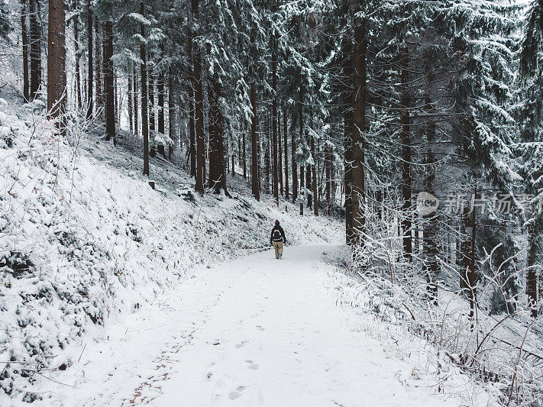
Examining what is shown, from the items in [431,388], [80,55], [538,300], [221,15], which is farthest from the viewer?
[80,55]

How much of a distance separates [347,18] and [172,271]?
401 inches

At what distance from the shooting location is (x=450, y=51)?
10368mm

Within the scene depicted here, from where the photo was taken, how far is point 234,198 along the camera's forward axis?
19130 millimetres

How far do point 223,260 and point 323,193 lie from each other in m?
28.4

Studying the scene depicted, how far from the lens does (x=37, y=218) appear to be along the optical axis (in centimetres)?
487

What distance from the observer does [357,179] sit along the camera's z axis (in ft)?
34.0

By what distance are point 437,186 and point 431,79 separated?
4521mm

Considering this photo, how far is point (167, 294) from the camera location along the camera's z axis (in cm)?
698

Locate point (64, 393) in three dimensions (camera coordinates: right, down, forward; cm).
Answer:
(-223, 205, 320)

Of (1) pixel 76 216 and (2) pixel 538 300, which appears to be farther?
(1) pixel 76 216

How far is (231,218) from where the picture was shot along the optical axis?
639 inches

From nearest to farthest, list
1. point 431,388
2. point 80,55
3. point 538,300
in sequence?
point 431,388 < point 538,300 < point 80,55

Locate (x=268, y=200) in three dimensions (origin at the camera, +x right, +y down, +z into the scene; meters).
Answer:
(-0.25, -0.26, 25.07)

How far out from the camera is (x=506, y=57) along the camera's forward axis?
11.3 m

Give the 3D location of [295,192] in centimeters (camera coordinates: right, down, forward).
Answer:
(250, -119, 3041)

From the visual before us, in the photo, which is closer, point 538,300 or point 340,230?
point 538,300

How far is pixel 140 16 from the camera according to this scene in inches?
533

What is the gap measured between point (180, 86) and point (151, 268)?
50.3ft

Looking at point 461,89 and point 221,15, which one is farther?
point 221,15

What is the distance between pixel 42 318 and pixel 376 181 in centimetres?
1297

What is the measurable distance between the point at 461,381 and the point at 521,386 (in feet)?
3.64

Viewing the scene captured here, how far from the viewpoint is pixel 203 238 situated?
39.6ft
